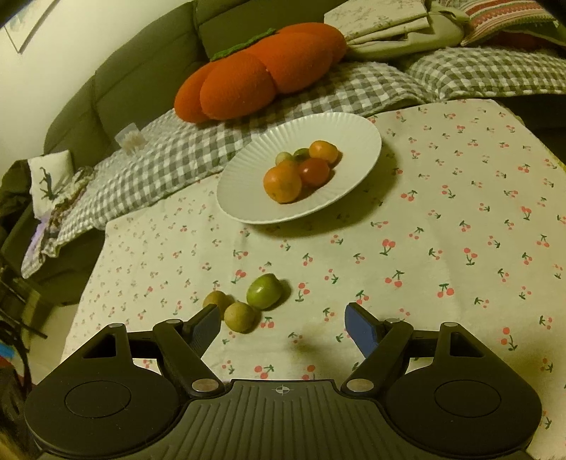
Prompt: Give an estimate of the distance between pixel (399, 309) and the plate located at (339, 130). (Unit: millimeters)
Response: about 247 mm

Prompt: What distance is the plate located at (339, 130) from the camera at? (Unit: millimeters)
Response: about 326 mm

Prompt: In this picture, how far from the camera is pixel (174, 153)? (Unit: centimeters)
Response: about 45.8 cm

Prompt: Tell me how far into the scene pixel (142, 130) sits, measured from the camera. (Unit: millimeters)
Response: about 823 mm

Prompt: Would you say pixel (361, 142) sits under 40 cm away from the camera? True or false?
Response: true

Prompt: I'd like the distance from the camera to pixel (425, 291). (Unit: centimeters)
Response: about 18.5 cm

